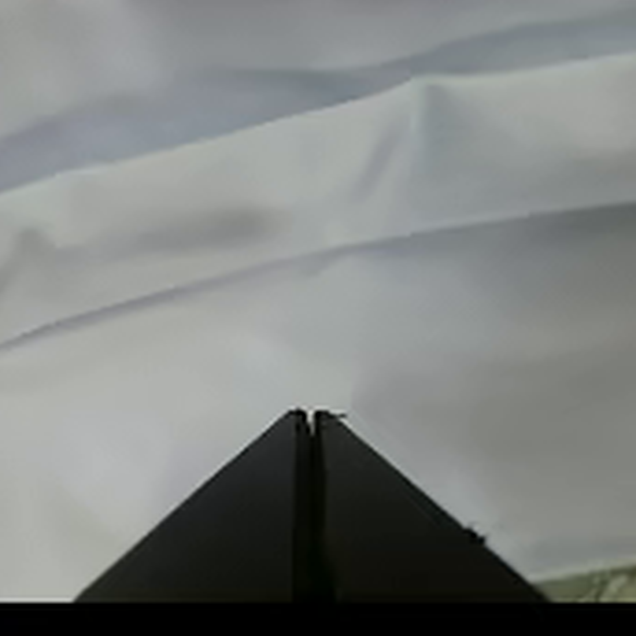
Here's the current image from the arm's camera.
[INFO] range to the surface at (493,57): 234 millimetres.
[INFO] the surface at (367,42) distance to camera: 235 millimetres.
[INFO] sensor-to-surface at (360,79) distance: 236 millimetres.
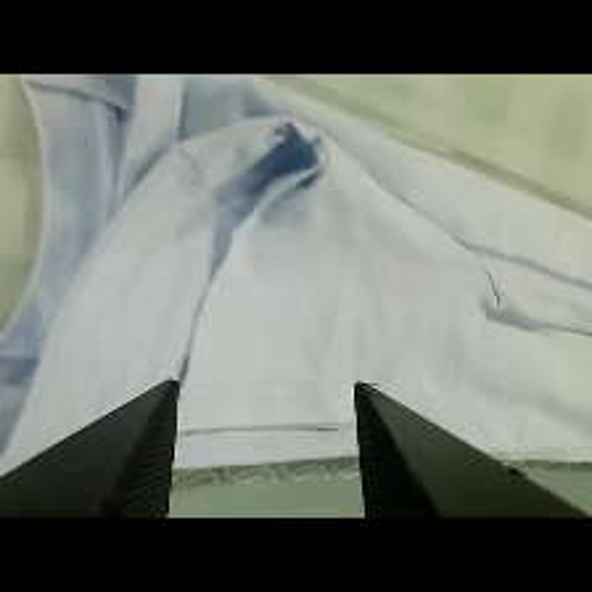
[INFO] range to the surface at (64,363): 273 millimetres.
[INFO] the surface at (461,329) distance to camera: 390 millimetres.
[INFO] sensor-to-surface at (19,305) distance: 260 millimetres.
